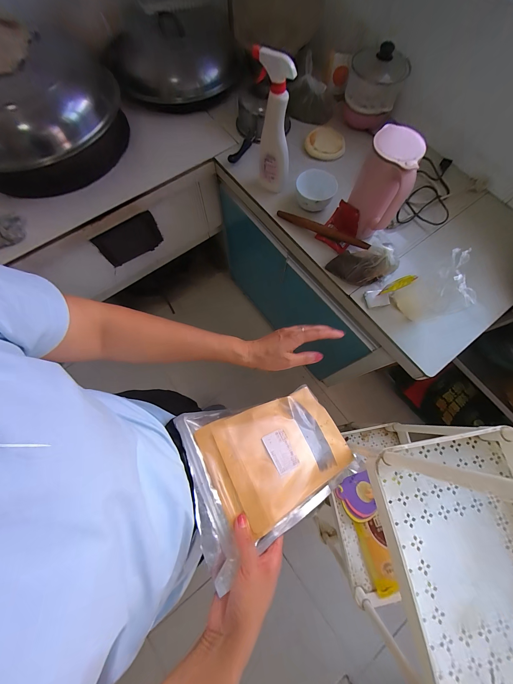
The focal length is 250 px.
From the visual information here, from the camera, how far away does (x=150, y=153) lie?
83.2 cm

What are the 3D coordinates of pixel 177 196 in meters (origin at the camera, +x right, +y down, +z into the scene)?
(-0.251, -0.462, 0.782)

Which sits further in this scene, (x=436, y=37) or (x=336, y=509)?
(x=436, y=37)

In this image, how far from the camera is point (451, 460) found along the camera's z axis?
14.94 inches

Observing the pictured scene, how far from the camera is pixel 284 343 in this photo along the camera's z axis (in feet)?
1.225

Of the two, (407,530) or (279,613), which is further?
(279,613)

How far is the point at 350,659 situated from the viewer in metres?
1.017

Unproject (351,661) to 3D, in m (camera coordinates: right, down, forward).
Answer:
(0.388, 1.311, 1.011)

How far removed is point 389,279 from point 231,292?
95.3 centimetres

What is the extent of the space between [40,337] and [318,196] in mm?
674

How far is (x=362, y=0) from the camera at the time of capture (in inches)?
28.94

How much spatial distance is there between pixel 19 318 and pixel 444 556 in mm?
566

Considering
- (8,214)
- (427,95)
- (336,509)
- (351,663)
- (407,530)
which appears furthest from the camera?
(351,663)

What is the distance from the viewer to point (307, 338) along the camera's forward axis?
387 millimetres

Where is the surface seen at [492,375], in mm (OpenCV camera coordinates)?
(772, 109, 807)

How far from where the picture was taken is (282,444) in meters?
0.378

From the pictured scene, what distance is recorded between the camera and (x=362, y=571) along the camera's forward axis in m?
0.564

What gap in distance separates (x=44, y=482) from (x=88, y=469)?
27mm

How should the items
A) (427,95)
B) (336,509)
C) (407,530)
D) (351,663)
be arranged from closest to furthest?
(407,530) → (336,509) → (427,95) → (351,663)

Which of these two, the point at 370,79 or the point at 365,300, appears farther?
the point at 370,79

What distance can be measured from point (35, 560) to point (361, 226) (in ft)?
2.413

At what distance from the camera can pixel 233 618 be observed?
24.8cm

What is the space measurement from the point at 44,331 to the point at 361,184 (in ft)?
2.133
